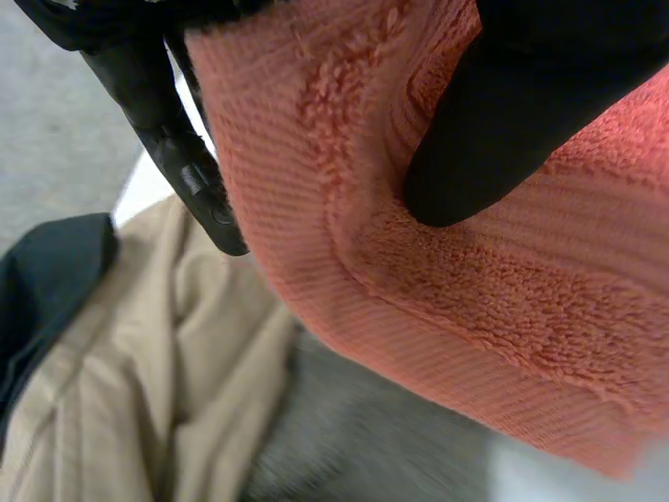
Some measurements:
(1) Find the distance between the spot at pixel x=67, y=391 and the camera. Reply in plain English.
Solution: About 16 cm.
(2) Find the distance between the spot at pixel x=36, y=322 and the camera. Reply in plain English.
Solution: About 18 cm.
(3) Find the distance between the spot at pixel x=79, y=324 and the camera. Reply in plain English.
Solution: About 18 cm.
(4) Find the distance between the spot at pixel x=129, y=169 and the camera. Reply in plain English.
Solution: About 57 cm.
